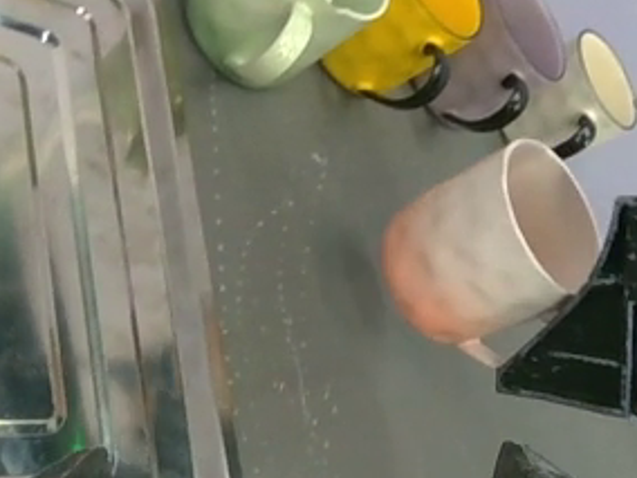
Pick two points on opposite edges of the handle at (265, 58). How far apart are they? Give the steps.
Actual span: about 4.7 cm
Endpoints: (239, 80), (312, 20)
Span in pixels = sqrt((312 - 239)^2 + (80 - 20)^2) = 94 px
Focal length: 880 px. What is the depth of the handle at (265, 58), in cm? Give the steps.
Distance from the camera = focal length * actual span / span in pixels = 880 * 4.7 / 94 = 44.0 cm
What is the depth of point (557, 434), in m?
0.648
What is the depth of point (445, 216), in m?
0.435
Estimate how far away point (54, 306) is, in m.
0.382
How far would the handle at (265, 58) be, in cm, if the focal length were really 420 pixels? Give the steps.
Distance from the camera = focal length * actual span / span in pixels = 420 * 4.7 / 94 = 21.0 cm
